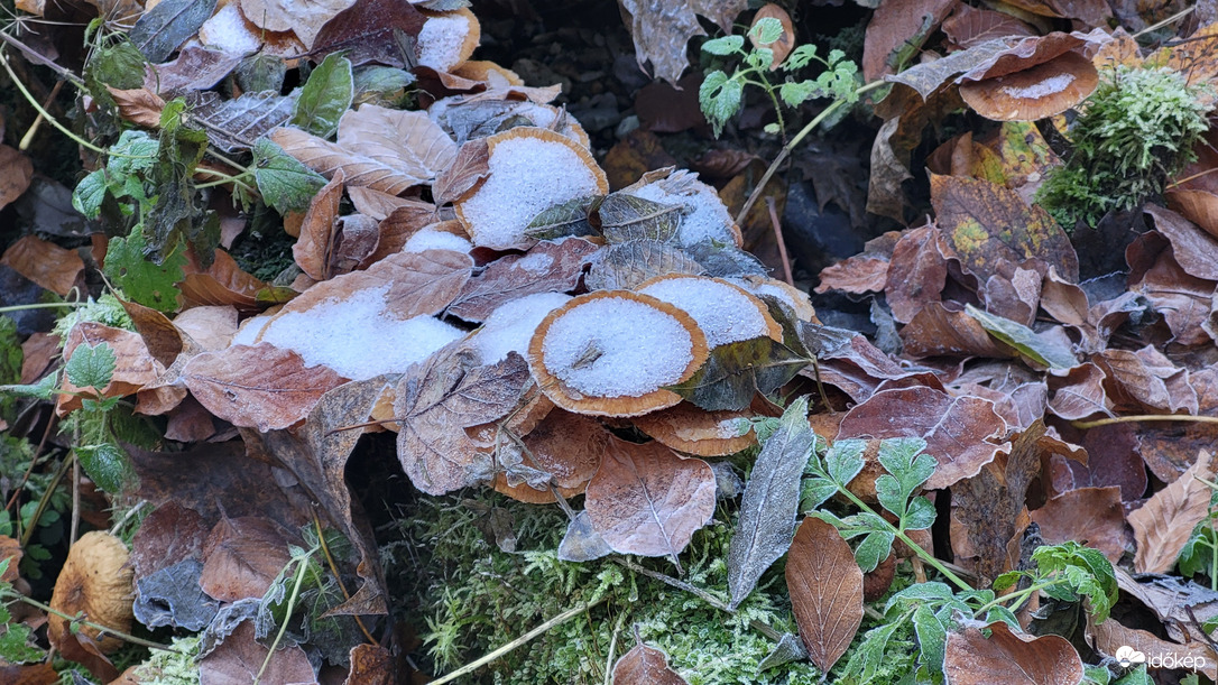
- Find the distance between the frost-covered leaf seen at [768, 502] and the camera. [inches]
- approx. 14.6 inches
- Which is the more distant of pixel [397, 80] and the brown fallen leaf seen at [257, 385]?
- pixel [397, 80]
- what depth is the orange-rimmed mushroom seen at [615, 353] at
[inches]
- approx. 15.0 inches
- is pixel [353, 405] behind pixel [236, 123] depth-wise
- no
- The decaying leaf seen at [823, 590] closer than pixel [1165, 253]?
- yes
